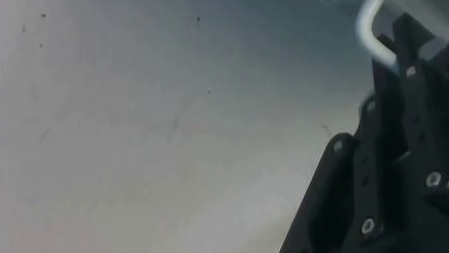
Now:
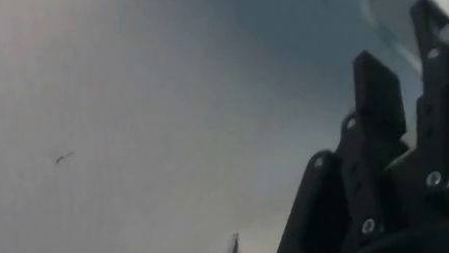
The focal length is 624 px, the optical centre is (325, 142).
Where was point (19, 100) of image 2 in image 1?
out of view
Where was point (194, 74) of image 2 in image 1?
[59, 219]
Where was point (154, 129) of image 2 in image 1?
out of view
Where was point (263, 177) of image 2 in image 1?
out of view
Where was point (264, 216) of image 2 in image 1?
out of view
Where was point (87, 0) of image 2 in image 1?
out of view
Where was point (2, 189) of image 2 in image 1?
out of view
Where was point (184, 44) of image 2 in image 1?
[43, 194]
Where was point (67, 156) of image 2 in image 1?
out of view
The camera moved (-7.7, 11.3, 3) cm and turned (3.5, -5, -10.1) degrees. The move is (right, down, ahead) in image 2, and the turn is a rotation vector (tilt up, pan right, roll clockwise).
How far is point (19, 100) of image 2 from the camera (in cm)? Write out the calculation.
Match in image 1: out of view, so can't triangulate
Estimated depth ~ 48.6 cm
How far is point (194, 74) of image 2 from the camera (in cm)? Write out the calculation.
Match in image 1: (59, 219)
Lens distortion: small
Without the rotation = (59, 219) rotated by (-3.5, 5, 10.1) degrees = (107, 213)
Disparity in y = 213 - 74 = 139 px
Pixels from centre = 213 - 142 = 71 px
Depth = (focal length * move down - pixels from centre * move ahead) / disparity = (624 * 11.3 - 71 * 3) / 139 = (7051.2 - 213) / 139 = 6838.2 / 139 = 49.2 cm
